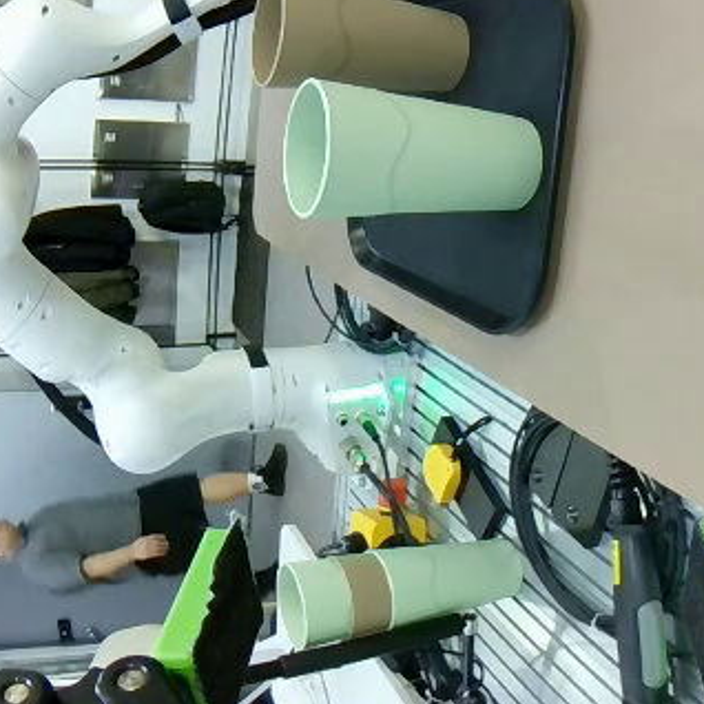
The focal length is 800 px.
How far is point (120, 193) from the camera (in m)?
4.118
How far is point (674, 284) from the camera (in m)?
0.434
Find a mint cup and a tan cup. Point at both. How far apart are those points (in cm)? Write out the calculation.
Mint cup: pixel (370, 151), depth ~ 46.0 cm
Tan cup: pixel (317, 29), depth ~ 54.1 cm
Difference across the image ~ 12.0 cm
Depth difference = 54.1 - 46.0 = 8.1 cm
Total distance = sqrt(difference across the image**2 + depth difference**2) = sqrt(12.0**2 + 8.1**2) = 14.5 cm
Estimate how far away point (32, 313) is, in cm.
85.2
